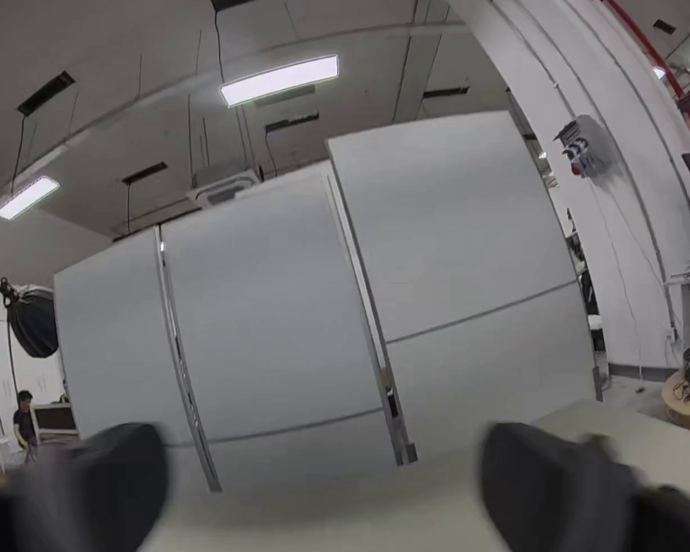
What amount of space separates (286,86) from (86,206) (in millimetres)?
6954

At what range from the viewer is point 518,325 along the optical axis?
1.48m

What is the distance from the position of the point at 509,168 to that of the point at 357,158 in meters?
0.88

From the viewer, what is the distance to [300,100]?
5948mm

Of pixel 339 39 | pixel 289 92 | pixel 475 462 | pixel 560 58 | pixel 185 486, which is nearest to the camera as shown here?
pixel 475 462

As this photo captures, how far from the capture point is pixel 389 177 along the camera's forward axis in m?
1.62

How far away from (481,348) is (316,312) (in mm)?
835

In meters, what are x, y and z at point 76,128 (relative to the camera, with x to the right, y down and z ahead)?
(-4.598, -2.634, 3.812)

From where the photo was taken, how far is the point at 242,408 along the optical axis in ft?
4.73

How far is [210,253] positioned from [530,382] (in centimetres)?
180.4

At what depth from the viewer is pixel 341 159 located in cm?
163.8

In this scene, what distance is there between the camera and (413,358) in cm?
146.2

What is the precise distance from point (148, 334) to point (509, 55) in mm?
3498

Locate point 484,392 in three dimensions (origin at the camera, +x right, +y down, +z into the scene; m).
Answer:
(0.698, 0.569, 1.424)

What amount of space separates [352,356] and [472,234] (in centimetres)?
86.4

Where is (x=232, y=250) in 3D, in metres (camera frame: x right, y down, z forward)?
(-0.578, -0.134, 1.573)

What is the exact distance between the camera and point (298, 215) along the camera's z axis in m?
1.60

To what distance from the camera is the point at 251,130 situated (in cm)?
637.1

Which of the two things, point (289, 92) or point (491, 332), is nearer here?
point (491, 332)

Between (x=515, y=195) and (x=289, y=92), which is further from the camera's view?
(x=289, y=92)

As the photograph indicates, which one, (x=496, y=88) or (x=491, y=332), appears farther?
(x=496, y=88)

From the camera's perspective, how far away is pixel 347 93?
609.3 centimetres

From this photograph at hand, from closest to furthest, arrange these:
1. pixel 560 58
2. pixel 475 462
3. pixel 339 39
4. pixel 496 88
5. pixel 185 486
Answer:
pixel 475 462
pixel 185 486
pixel 560 58
pixel 339 39
pixel 496 88
